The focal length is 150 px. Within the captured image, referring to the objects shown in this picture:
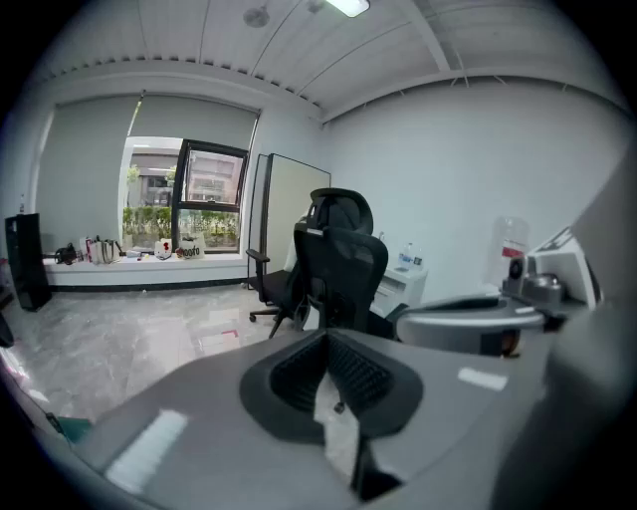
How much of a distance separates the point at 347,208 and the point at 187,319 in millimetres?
1414

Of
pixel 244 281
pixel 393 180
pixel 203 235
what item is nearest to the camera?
pixel 393 180

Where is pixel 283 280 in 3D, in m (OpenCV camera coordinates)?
(-0.273, 0.192, 1.101)

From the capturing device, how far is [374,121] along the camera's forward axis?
47.99 inches

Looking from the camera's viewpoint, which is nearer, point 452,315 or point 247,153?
point 452,315

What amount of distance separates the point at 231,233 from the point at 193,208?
0.49 metres

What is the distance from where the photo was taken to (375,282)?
0.44 meters

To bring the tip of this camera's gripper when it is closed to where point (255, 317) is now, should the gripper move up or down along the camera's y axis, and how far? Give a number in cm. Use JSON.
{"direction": "down", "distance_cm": 46.6}

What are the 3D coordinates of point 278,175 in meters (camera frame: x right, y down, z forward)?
(-0.419, -0.805, 1.395)

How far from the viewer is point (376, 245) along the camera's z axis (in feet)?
1.32

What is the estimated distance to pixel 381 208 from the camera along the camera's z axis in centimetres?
131.4

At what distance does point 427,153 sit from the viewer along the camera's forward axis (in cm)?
95.2

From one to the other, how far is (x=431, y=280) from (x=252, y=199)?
1810 millimetres

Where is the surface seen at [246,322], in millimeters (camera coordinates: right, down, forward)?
(-595, 549, 1094)

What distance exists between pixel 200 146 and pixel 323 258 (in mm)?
1662

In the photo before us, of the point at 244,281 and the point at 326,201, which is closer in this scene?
the point at 326,201

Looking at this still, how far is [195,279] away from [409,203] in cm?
220.0

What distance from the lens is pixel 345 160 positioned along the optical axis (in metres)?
1.54

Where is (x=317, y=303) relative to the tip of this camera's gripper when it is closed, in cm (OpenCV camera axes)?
(-1.8, 14.9, 49.9)

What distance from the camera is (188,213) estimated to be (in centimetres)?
122.5

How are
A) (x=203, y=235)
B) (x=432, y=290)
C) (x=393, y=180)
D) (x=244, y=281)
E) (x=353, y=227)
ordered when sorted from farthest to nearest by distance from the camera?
(x=244, y=281)
(x=203, y=235)
(x=393, y=180)
(x=432, y=290)
(x=353, y=227)

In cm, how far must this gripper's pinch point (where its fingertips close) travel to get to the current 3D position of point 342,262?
40.5

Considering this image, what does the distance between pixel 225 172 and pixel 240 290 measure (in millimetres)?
1279

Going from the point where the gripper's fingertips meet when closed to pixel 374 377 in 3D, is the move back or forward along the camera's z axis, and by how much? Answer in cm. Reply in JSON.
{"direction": "back", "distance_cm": 5.3}

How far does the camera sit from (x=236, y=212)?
5.013 ft

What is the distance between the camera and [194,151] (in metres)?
1.06
